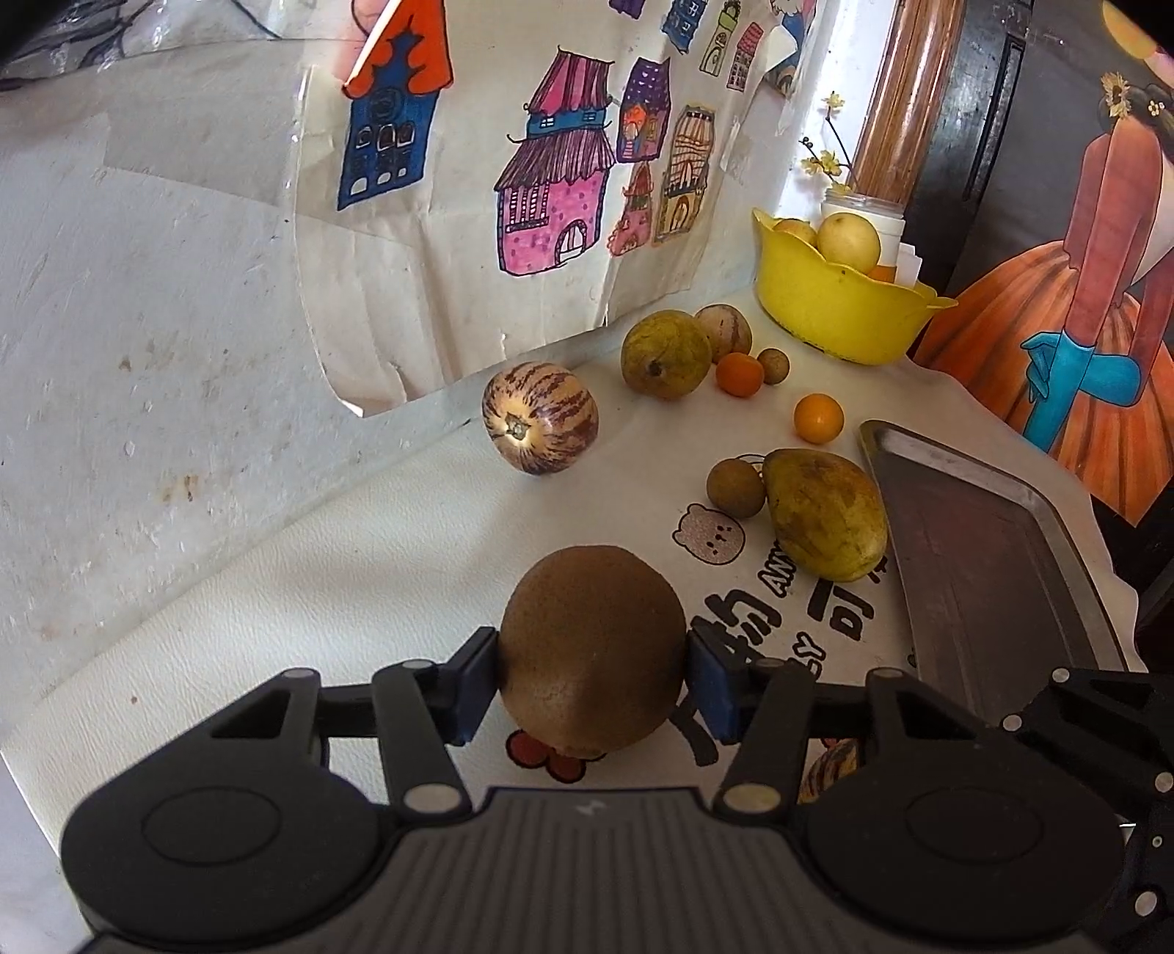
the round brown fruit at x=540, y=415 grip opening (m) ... 0.052
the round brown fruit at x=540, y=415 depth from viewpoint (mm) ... 231
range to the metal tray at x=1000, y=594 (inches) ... 10.4
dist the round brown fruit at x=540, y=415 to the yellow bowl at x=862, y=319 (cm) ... 35.1
